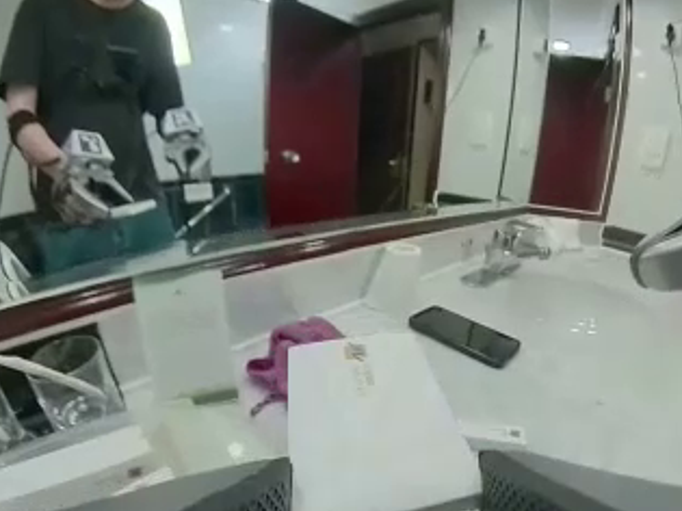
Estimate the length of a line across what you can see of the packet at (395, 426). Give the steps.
Real size: about 6.4 cm
Edges: (289, 445), (454, 416)
Apparent size = sqrt((454 - 289)^2 + (445 - 416)^2) = 168 px
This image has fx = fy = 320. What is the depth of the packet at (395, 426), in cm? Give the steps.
Depth = focal length * real size / apparent size = 320 * 6.4 / 168 = 12.2 cm
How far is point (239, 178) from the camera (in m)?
2.403
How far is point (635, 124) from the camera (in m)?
0.976
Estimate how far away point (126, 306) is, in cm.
30.4
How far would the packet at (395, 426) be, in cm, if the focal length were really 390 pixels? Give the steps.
Depth = focal length * real size / apparent size = 390 * 6.4 / 168 = 14.9 cm
